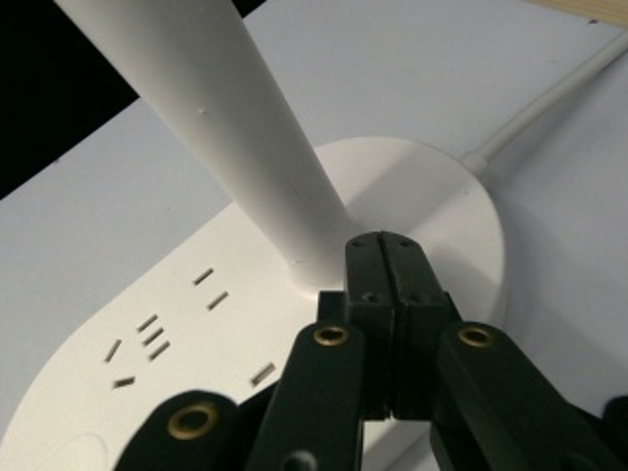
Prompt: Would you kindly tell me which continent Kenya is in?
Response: Africa

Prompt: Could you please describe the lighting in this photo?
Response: The lighting is fairly dim, with soft shadows on the pale surfaces.

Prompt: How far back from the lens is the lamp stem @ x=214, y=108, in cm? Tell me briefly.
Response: That's 7.6 centimeters.

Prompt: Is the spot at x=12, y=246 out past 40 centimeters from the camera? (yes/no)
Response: no

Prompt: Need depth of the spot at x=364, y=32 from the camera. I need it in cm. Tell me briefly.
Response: 24.8 centimeters.

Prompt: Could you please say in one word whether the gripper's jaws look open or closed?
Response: Closed

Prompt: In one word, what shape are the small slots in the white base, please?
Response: Rectangular

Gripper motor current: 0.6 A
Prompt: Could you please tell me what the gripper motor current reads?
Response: 0.6 A

